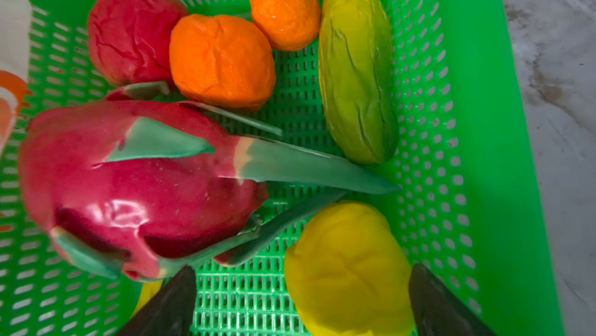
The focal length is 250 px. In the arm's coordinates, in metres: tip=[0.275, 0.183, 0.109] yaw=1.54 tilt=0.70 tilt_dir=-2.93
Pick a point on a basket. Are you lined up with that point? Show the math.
Basket: at (493, 107)
Where the gripper would land, going straight down: (311, 258)
Gap right in the image ≈ 0.073 m
Gap up in the image ≈ 0.058 m
Image right, in the arm's axes = (cos(yaw), sin(yaw)) = (cos(1.54), sin(1.54)) = (0.031, 1.000)
Image up, in the arm's axes = (-sin(yaw), cos(yaw)) = (-1.000, 0.031)
Move = gap right * image right + gap up * image up = 0.073 * (0.031, 1.000) + 0.058 * (-1.000, 0.031) = (-0.056, 0.075) m
Target = tip + move = (0.275, 0.183) + (-0.056, 0.075) = (0.219, 0.258) m
Length of the move = sqrt((-0.056)^2 + 0.075^2) = 0.094 m
Lined up (within 0.02 m)? 0.094 >= 0.02, so no
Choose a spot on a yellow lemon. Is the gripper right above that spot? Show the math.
Yellow lemon: at (349, 274)
Where the gripper would land, going straight down: (311, 258)
Gap right in the image ≈ 0.018 m
Gap up in the image ≈ -0.004 m
Image right, in the arm's axes = (cos(yaw), sin(yaw)) = (cos(1.54), sin(1.54)) = (0.031, 1.000)
Image up, in the arm's axes = (-sin(yaw), cos(yaw)) = (-1.000, 0.031)
Move = gap right * image right + gap up * image up = 0.018 * (0.031, 1.000) + (-0.004) * (-1.000, 0.031) = (0.005, 0.018) m
Target = tip + move = (0.275, 0.183) + (0.005, 0.018) = (0.280, 0.201) m
Length of the move = sqrt(0.005^2 + 0.018^2) = 0.019 m
Lined up (within 0.02 m)? 0.019 < 0.02, so yes
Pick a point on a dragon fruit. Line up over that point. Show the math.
Dragon fruit: at (135, 184)
Where the gripper would land, going straight down: (311, 258)
Gap right in the image ≈ -0.076 m
Gap up in the image ≈ 0.033 m
Image right, in the arm's axes = (cos(yaw), sin(yaw)) = (cos(1.54), sin(1.54)) = (0.031, 1.000)
Image up, in the arm's axes = (-sin(yaw), cos(yaw)) = (-1.000, 0.031)
Move = gap right * image right + gap up * image up = -0.076 * (0.031, 1.000) + 0.033 * (-1.000, 0.031) = (-0.035, -0.075) m
Target = tip + move = (0.275, 0.183) + (-0.035, -0.075) = (0.240, 0.108) m
Length of the move = sqrt((-0.035)^2 + (-0.075)^2) = 0.083 m
Lined up to begin with (within 0.02 m)? 0.083 >= 0.02, so no
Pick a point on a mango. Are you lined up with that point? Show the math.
Mango: at (357, 67)
Where the gripper would land, going straight down: (311, 258)
Gap right in the image ≈ 0.026 m
Gap up in the image ≈ 0.095 m
Image right, in the arm's axes = (cos(yaw), sin(yaw)) = (cos(1.54), sin(1.54)) = (0.031, 1.000)
Image up, in the arm's axes = (-sin(yaw), cos(yaw)) = (-1.000, 0.031)
Move = gap right * image right + gap up * image up = 0.026 * (0.031, 1.000) + 0.095 * (-1.000, 0.031) = (-0.094, 0.029) m
Target = tip + move = (0.275, 0.183) + (-0.094, 0.029) = (0.181, 0.212) m
Length of the move = sqrt((-0.094)^2 + 0.029^2) = 0.098 m
Lined up (within 0.02 m)? 0.098 >= 0.02, so no
